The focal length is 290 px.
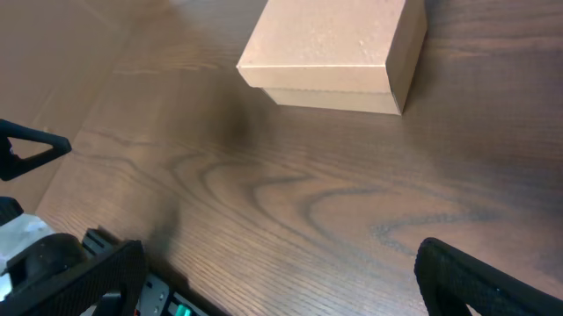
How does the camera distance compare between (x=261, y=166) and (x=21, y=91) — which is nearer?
(x=261, y=166)

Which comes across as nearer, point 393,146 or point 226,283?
point 393,146

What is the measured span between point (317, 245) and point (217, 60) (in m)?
0.438

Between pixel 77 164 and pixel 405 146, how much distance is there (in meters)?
0.809

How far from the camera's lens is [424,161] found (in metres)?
0.311

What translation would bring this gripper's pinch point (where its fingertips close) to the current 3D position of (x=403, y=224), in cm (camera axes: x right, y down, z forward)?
(13.1, 3.6, 20.4)

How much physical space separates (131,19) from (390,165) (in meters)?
0.970

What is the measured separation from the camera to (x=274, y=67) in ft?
1.106

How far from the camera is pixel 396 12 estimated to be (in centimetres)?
27.9

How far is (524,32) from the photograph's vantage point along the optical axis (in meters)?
0.308

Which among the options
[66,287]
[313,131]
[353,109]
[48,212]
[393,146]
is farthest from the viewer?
[48,212]

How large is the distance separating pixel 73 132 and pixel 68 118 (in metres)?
0.045

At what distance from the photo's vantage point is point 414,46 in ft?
1.058

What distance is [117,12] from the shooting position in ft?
2.933

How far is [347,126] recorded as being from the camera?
14.86 inches

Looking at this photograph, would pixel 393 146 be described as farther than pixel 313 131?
No

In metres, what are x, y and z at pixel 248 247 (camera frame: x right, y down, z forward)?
(-0.041, 0.124, 0.385)

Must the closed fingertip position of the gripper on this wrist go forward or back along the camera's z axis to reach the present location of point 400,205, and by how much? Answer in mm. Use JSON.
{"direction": "forward", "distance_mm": 212}

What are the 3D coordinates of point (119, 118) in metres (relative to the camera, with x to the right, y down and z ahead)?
(-0.412, -0.098, 0.732)

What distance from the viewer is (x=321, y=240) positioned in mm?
337

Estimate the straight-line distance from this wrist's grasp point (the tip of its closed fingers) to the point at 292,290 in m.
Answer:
0.267

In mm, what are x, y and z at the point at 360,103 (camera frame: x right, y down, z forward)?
(101, -67, 355)

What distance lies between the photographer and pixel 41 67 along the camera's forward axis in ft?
2.552

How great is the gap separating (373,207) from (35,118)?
92.2cm

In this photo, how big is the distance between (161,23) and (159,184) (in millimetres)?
536

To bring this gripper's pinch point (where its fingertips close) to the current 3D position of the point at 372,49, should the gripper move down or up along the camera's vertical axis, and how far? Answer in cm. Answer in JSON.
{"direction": "up", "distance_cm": 13.9}

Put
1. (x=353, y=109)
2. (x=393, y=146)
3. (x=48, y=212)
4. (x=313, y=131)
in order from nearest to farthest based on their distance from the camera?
(x=393, y=146) < (x=353, y=109) < (x=313, y=131) < (x=48, y=212)
